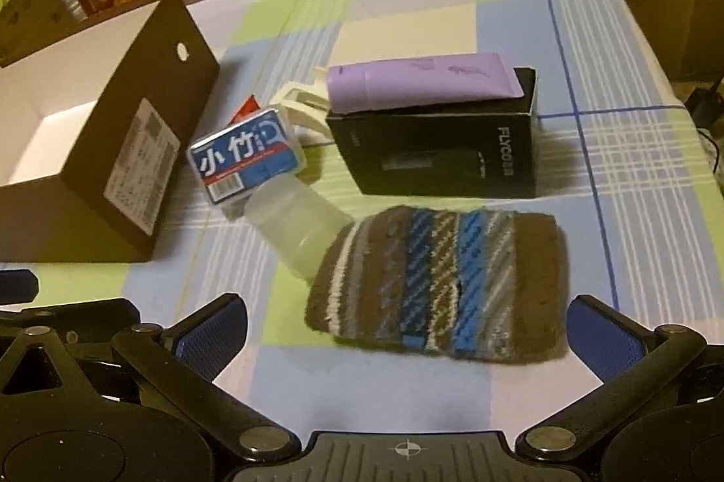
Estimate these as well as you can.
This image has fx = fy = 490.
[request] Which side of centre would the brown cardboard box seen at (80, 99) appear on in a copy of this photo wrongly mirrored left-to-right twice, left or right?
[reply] left
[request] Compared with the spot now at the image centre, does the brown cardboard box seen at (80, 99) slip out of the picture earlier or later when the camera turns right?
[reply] earlier
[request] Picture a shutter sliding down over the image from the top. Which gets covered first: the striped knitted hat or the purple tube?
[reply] the purple tube
